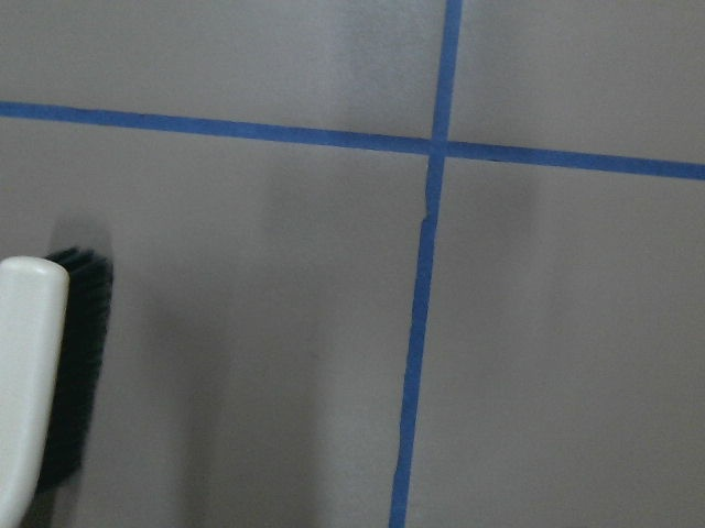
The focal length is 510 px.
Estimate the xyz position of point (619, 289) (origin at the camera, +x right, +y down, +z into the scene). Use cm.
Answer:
(16.4, 1.7, 31.5)

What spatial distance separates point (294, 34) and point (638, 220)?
9.59 inches

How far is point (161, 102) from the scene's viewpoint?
0.324 meters

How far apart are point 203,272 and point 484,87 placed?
8.32 inches

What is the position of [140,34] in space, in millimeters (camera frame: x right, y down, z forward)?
(-136, -146, 324)

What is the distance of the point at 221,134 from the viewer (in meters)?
0.323

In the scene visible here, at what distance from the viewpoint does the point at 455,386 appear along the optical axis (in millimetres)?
319

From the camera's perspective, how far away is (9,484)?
27.3 centimetres

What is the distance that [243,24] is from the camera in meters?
0.322

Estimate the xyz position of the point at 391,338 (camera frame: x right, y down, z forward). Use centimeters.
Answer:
(2.4, 4.8, 32.0)

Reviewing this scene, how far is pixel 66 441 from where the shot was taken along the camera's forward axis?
0.323m

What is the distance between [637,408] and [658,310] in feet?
0.204

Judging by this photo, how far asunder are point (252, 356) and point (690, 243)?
0.281 m

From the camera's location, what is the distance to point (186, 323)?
1.063ft

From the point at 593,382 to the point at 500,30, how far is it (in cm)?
22.7

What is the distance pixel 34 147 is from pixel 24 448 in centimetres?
18.4

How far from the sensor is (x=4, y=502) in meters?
0.270

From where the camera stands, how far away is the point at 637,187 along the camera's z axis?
31.4 centimetres
